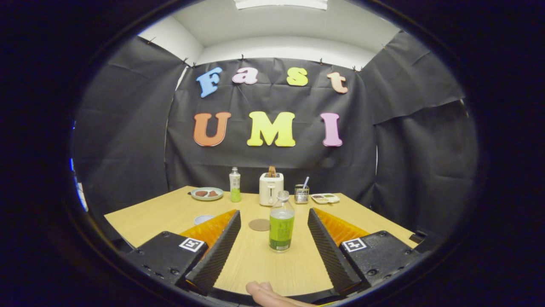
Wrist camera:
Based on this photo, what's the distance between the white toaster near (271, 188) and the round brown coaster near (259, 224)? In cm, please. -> 24.1 centimeters
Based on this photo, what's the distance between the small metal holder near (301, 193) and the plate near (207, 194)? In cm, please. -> 55.7 centimeters
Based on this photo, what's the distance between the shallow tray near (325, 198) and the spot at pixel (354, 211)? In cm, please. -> 22.6 centimeters
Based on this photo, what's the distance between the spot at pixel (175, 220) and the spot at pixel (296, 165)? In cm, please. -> 83.0 centimeters
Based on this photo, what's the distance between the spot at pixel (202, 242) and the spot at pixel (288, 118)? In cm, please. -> 102.4 centimeters
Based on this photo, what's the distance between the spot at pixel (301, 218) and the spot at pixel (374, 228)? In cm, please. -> 31.8 centimeters
